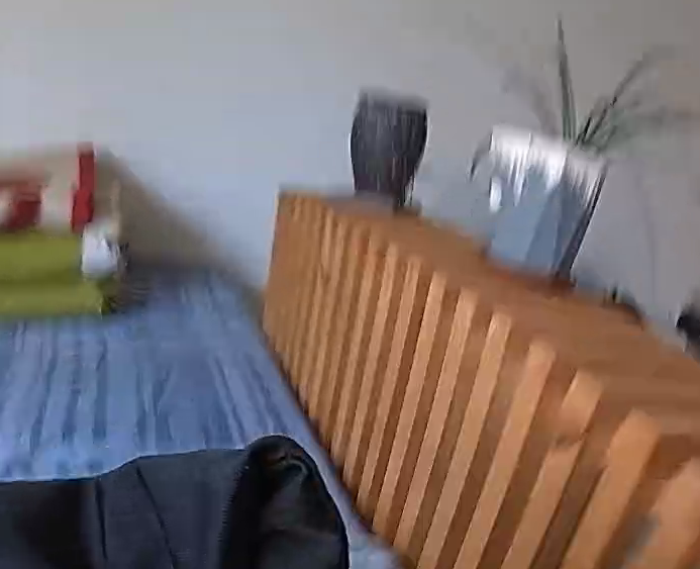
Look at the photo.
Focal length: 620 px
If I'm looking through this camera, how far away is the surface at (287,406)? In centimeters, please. 89.9 cm.
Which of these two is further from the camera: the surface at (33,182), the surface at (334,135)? The surface at (334,135).
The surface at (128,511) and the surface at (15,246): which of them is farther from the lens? The surface at (15,246).
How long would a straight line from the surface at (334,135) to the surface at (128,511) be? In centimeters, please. 159.4 cm.
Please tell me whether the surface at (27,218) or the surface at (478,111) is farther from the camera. The surface at (478,111).
